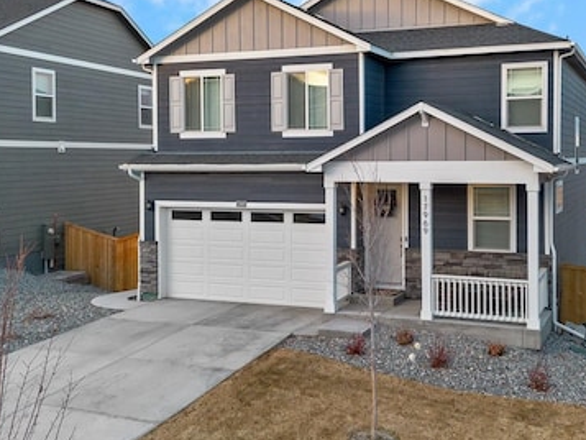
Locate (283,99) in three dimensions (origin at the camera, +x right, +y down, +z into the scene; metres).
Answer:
(-0.20, -2.63, 14.42)

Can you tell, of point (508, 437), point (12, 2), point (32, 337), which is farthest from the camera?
point (12, 2)

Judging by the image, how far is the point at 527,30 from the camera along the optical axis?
14.0 metres

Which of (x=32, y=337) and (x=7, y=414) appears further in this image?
(x=32, y=337)

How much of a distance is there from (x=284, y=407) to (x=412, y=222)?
6.11m

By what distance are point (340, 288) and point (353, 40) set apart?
507 centimetres

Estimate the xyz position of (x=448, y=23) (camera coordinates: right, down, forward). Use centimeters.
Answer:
(376, -473, 1560)

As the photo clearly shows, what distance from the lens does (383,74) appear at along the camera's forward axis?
1457 centimetres

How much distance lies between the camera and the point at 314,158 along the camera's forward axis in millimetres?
13799

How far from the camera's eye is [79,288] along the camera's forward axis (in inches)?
710

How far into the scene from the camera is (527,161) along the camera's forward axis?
1109cm

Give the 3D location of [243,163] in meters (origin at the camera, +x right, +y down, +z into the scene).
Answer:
(-1.02, -1.21, 14.20)

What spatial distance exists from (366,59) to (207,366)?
7085mm

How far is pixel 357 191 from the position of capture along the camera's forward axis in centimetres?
1359

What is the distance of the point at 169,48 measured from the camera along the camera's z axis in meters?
15.3

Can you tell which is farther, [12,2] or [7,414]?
[12,2]

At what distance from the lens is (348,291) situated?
13712 mm

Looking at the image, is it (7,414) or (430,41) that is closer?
(7,414)

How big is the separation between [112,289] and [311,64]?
27.7 feet

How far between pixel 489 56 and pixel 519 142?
239 centimetres

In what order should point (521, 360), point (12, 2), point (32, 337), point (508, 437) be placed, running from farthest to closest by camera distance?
1. point (12, 2)
2. point (32, 337)
3. point (521, 360)
4. point (508, 437)

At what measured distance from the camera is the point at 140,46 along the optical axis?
81.2 feet

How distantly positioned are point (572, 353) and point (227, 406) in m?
6.19
